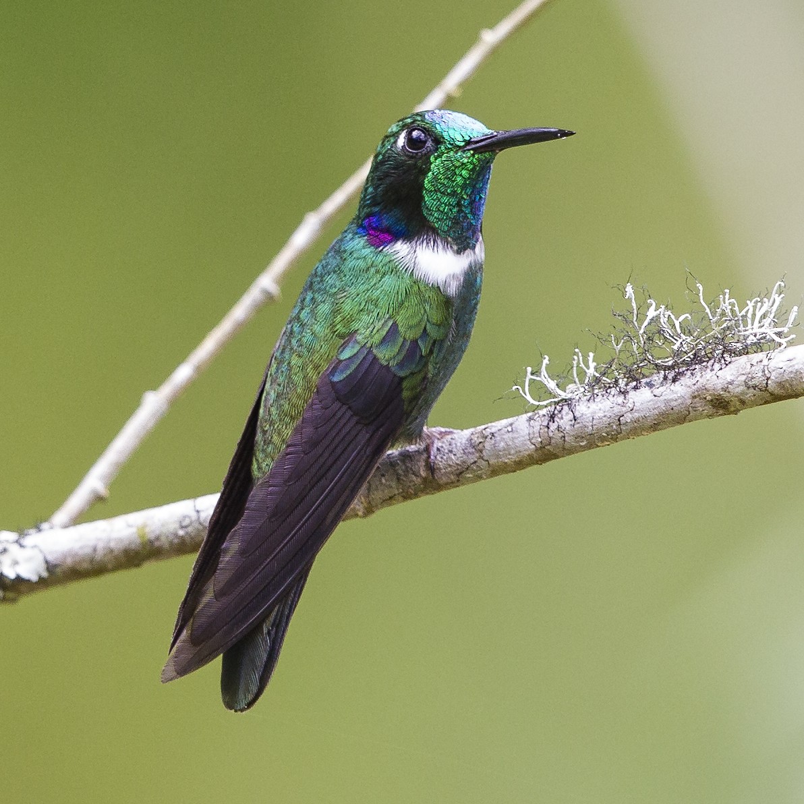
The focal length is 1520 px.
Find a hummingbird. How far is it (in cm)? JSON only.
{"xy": [342, 388], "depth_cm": 24.7}
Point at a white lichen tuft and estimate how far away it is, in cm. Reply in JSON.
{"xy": [666, 342], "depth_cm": 22.6}
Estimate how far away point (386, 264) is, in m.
0.26
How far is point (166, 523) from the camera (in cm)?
25.6
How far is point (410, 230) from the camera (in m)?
0.27
